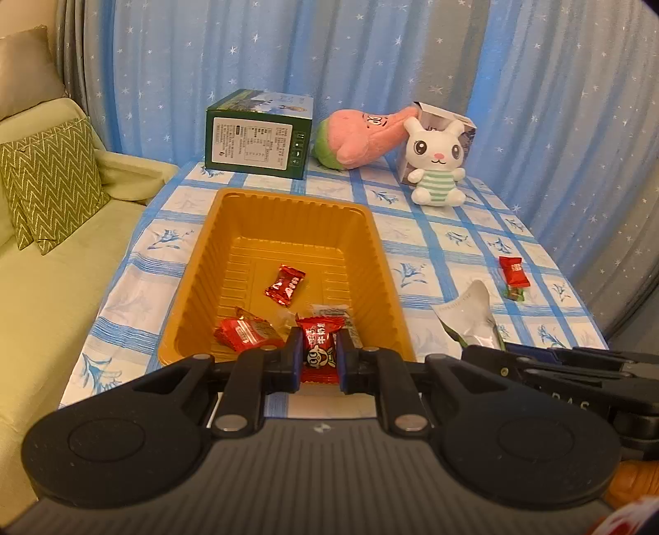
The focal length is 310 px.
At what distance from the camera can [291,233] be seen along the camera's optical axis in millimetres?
440

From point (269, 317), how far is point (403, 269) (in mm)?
215

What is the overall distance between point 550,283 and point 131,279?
72.0cm

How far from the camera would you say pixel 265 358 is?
0.317 feet

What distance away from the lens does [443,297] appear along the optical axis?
1.370 feet

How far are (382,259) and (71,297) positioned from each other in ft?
2.741

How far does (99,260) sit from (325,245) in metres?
0.764

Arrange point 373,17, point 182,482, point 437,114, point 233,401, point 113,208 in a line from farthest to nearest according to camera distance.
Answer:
1. point 113,208
2. point 373,17
3. point 437,114
4. point 233,401
5. point 182,482

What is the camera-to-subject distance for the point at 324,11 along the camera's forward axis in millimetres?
664

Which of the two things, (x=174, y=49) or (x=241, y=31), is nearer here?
(x=241, y=31)

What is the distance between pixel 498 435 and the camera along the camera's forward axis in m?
0.049

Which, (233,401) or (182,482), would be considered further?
(233,401)

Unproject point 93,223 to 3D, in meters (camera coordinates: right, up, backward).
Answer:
(-0.819, 0.133, -0.881)

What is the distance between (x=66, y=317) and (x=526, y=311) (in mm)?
1042

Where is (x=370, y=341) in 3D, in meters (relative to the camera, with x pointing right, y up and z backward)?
(0.052, -0.086, -0.316)

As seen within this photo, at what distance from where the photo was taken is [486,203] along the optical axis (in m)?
0.712

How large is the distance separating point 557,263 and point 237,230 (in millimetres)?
1186

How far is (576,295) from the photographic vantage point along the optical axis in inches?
19.04

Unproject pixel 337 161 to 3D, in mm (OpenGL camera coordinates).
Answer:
(35, 211, -636)

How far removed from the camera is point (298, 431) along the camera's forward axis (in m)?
0.058

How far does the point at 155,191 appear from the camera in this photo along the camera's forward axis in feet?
3.217

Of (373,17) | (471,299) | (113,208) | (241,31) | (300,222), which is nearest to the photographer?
(471,299)
